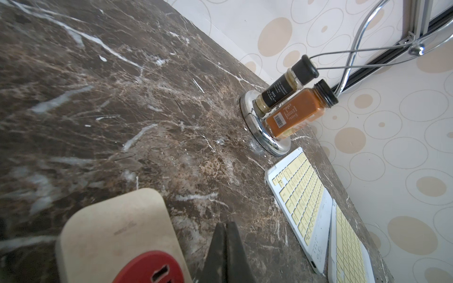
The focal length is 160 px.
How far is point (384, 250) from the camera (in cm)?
54.4
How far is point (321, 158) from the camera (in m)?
0.561
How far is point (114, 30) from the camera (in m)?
0.178
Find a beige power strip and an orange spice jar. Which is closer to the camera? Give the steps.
Beige power strip: pixel (123, 227), depth ≈ 7.8 cm
Orange spice jar: pixel (304, 108), depth ≈ 24.7 cm
Compare the depths: 7.8 < 24.7
Closer to the camera: beige power strip
